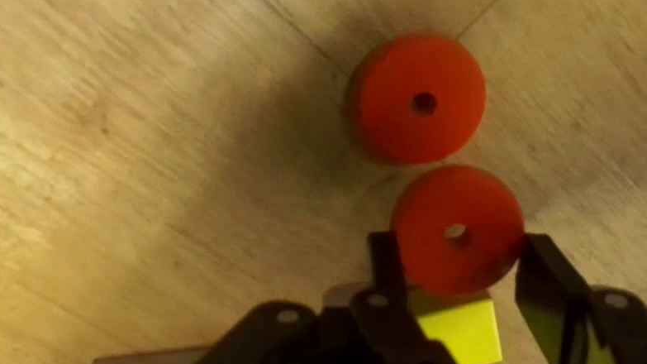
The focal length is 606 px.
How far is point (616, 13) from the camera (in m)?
0.170
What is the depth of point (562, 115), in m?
0.183
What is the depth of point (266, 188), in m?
0.187
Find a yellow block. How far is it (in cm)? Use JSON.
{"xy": [470, 340], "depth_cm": 19.9}
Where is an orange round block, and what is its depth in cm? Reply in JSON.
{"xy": [451, 195], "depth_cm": 16.0}
